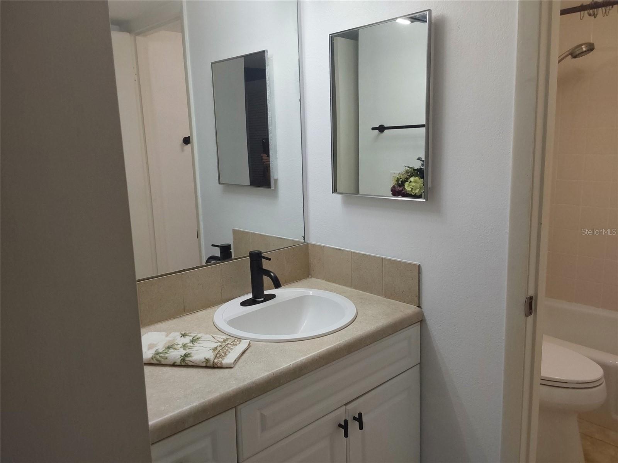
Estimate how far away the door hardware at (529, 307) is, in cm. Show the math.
Endpoints: (528, 295), (528, 316)
Real size ≈ 6.0 cm
Apparent size = 316 − 295 = 21 px
Focal length ≈ 500 px
Depth = focal length × real size ÷ apparent size = 500 × 6.0 ÷ 21 = 142.9 cm
